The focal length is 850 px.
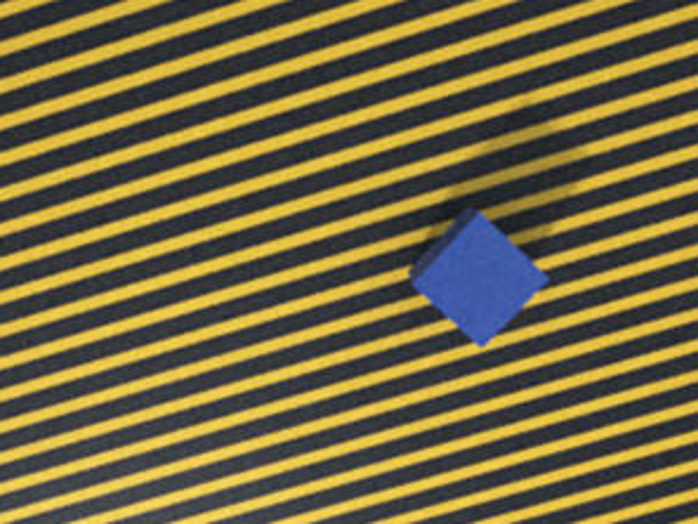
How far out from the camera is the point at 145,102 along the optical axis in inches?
11.67

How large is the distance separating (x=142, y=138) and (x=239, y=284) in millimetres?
60

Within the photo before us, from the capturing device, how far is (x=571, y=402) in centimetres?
30.6

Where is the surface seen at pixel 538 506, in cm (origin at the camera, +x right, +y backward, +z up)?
(7.2, -31.1, -9.2)

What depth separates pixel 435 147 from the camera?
29.6 cm

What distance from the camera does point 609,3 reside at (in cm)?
28.9

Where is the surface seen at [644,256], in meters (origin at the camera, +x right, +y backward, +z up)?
(0.105, -0.299, 0.002)

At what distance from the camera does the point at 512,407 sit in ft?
1.006

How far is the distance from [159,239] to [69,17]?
0.078 metres

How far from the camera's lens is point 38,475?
31.4cm

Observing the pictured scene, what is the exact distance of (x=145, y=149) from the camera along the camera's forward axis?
298mm

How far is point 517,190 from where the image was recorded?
0.974ft

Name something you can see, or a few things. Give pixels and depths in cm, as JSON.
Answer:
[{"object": "block", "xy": [477, 277], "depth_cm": 27.0}]
